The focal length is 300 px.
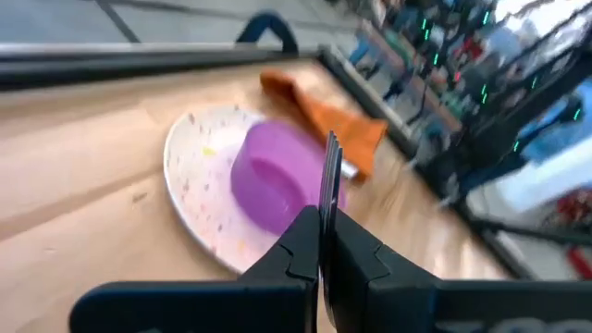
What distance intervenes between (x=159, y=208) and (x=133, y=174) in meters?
0.032

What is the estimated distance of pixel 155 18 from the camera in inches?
76.20

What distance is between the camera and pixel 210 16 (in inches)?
96.45

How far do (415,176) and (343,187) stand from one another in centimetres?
27.7

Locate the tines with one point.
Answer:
[330, 166]

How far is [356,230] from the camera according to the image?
0.083 meters

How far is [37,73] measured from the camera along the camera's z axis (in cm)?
20.3

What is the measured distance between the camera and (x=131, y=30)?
5.617 feet

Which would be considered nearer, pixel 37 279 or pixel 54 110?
pixel 37 279

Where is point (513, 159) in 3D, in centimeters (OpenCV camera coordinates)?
(41.9, -1.9, 57.6)

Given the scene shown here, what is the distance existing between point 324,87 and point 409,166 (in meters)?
0.243

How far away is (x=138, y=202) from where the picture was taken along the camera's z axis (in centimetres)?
21.2

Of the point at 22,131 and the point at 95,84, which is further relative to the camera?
the point at 95,84

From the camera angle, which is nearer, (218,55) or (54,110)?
(54,110)

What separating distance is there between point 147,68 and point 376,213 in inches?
13.08

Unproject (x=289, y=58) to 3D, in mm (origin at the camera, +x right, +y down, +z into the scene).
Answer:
(-15, -203, 550)

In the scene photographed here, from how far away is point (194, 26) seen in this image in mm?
2183

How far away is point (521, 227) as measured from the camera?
0.603 metres
